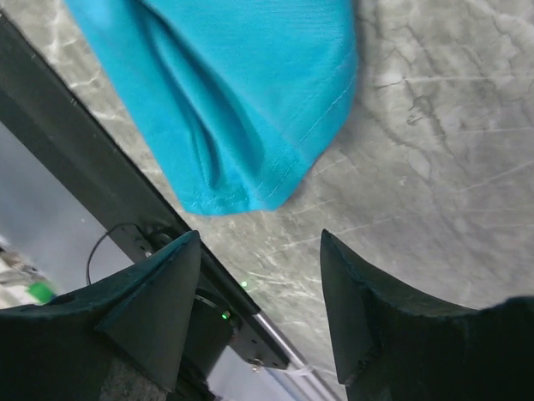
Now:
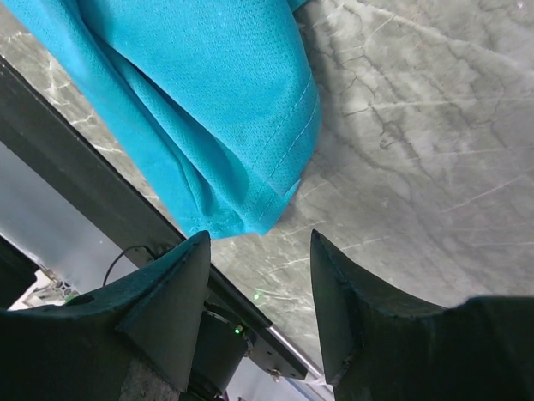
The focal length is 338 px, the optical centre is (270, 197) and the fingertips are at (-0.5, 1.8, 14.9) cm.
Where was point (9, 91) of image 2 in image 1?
[0, 46]
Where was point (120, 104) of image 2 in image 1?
[138, 61]
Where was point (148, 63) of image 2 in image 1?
[182, 15]
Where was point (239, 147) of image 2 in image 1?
[272, 109]
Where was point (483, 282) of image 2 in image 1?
[487, 265]
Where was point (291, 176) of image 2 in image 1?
[322, 142]
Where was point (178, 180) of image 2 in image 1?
[187, 150]
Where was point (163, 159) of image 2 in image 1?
[173, 126]
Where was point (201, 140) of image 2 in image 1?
[218, 106]
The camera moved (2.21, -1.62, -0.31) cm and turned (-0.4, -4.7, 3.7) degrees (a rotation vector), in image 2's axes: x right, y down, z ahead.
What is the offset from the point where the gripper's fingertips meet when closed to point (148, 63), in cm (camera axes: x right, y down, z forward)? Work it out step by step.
Same point in image 1: (182, 15)
Lens distortion: small
With the camera's turn undone = (182, 15) rotated by (0.4, 4.7, -3.7) degrees = (199, 21)
Shift in x = 199 - 148 = 51 px
Pixels from centre = 199 - 270 = -71 px
Depth = (focal length × move right - pixels from centre × move ahead) / shift = (338 × 2.21 - (-71) × (-0.31)) / 51 = (746.98 - 22.01) / 51 = 724.97 / 51 = 14.2 cm
Right of the camera = (x - centre x) × depth / focal length = (148 - 270) × 14.2 / 338 = -5.1 cm
Down from the camera = (y - centre y) × depth / focal length = (63 - 197) × 14.2 / 338 = -5.6 cm
Offset = (right, down, depth) - fingertips = (-5.1, -5.6, 14.2) - (-0.5, 1.8, 14.9) = (-4.6, -7.4, -0.7) cm
If I closed now, would that point be between the fingertips? no
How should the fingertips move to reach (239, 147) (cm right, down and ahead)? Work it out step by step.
Same point in image 1: (272, 109)
Lens distortion: small
With the camera's turn undone = (272, 109) rotated by (0.4, 4.7, -3.7) degrees = (294, 105)
Shift in x = 294 - 239 = 55 px
Pixels from centre = 294 - 270 = 24 px
Depth = (focal length × move right - pixels from centre × move ahead) / shift = (338 × 2.21 - 24 × (-0.31)) / 55 = (746.98 - (-7.44)) / 55 = 754.42 / 55 = 13.7 cm
Right of the camera = (x - centre x) × depth / focal length = (239 - 270) × 13.7 / 338 = -1.3 cm
Down from the camera = (y - centre y) × depth / focal length = (147 - 197) × 13.7 / 338 = -2.0 cm
Offset = (right, down, depth) - fingertips = (-1.3, -2.0, 13.7) - (-0.5, 1.8, 14.9) = (-0.8, -3.8, -1.2) cm
If I closed now, would that point be between the fingertips? no
